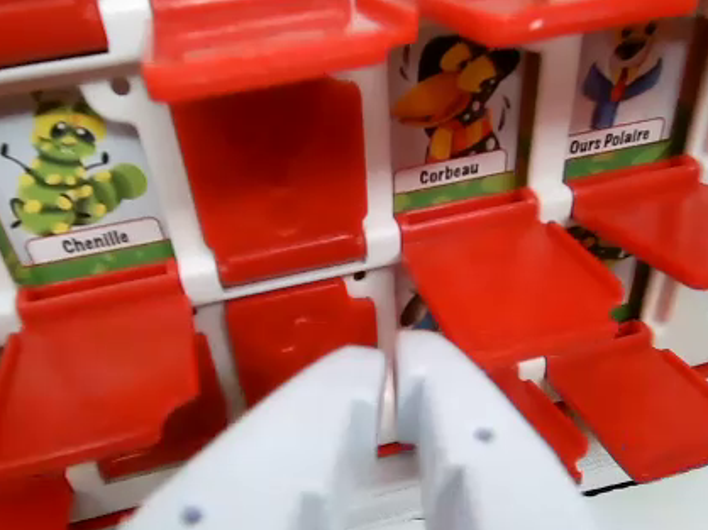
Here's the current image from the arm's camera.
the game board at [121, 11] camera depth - 7cm
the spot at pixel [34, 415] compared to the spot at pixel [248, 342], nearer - the spot at pixel [34, 415]
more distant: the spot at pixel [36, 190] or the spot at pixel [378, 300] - the spot at pixel [378, 300]
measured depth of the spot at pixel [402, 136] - 10cm
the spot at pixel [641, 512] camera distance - 15cm
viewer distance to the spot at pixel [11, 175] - 9cm
